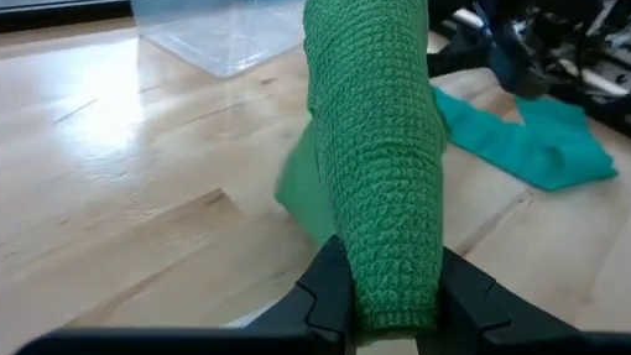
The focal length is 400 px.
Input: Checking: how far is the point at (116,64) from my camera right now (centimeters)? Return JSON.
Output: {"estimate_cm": 44.0}
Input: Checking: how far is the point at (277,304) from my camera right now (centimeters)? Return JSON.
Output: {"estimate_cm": 6.6}
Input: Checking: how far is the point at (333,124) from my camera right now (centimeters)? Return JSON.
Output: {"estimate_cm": 9.4}
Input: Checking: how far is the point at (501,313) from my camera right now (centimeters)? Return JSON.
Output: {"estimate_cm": 6.1}
